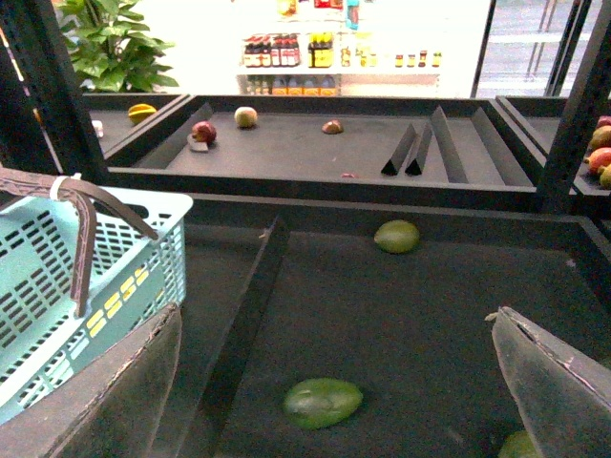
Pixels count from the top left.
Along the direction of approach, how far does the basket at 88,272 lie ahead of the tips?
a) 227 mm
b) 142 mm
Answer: a
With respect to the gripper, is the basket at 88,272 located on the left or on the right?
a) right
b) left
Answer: b
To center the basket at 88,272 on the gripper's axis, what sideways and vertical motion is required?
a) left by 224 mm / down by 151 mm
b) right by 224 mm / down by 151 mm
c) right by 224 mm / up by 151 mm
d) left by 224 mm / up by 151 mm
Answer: a
